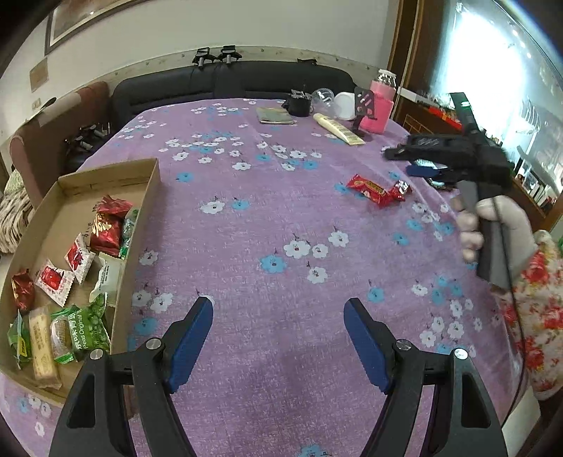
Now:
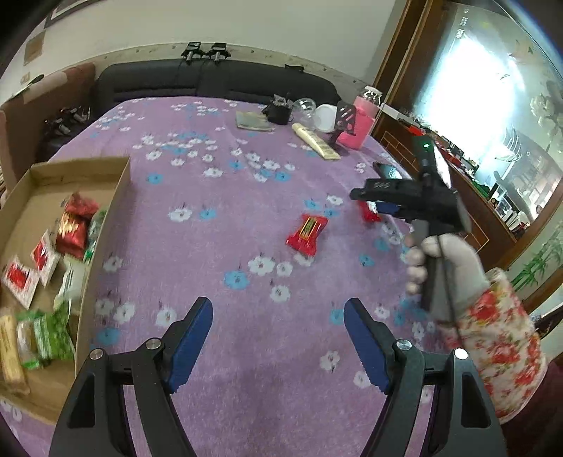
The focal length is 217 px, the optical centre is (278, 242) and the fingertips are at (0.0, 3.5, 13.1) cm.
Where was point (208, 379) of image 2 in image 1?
[246, 362]
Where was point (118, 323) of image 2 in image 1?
[155, 313]
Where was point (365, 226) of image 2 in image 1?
[396, 207]
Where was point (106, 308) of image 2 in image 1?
[143, 299]
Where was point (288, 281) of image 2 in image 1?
[324, 262]
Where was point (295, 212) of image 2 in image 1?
[326, 197]
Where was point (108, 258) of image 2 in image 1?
[144, 252]
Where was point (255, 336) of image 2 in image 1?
[294, 318]
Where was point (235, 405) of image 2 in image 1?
[274, 388]
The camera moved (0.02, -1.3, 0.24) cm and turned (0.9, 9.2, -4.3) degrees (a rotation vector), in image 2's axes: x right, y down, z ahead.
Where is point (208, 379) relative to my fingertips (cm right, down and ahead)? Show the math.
Same point in image 1: (246, 362)
Lens distortion: too large to triangulate
Estimated depth ≈ 13.1 cm
Right of the camera ≈ -5.2 cm
Down from the camera ≈ 10.2 cm
Offset = (right, down, depth) - fingertips = (-5.2, 10.2, 13.1) - (0.0, 3.5, 13.1) = (-5.2, 6.7, 0.0) cm
Between the fingers? no
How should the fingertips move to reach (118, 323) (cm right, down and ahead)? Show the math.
Same point in image 1: (155, 313)
Lens distortion: too large to triangulate
Estimated depth ≈ 13.4 cm
Right of the camera ≈ -13.3 cm
Down from the camera ≈ 6.7 cm
Offset = (right, down, depth) - fingertips = (-13.3, 6.7, 13.4) - (0.0, 3.5, 13.1) = (-13.3, 3.2, 0.3) cm
Between the fingers? no
